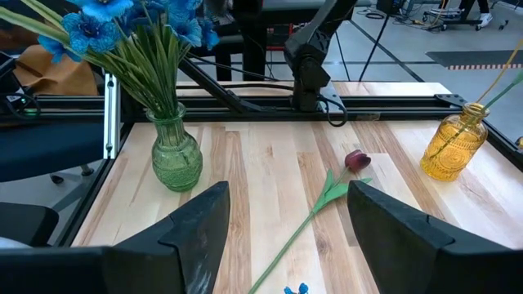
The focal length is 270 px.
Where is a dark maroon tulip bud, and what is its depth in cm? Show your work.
Position in the image: (356, 158)
Opposite edges: (349, 168), (364, 153)
Apparent span = √((364 - 349)² + (168 - 153)²) = 21 px
Actual span ≈ 3.6 cm
Depth = focal length · actual span / apparent span = 270 · 3.6 / 21 = 46.3 cm
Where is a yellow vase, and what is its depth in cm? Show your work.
Position in the image: (451, 150)
Opposite edges: (430, 176), (482, 105)
Apparent span = √((482 - 430)² + (176 - 105)²) = 88 px
Actual span ≈ 13.5 cm
Depth = focal length · actual span / apparent span = 270 · 13.5 / 88 = 41.4 cm
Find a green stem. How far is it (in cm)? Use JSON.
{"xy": [262, 278], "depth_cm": 31.7}
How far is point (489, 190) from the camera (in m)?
0.44
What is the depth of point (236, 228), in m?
0.37
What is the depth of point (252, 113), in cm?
55.8
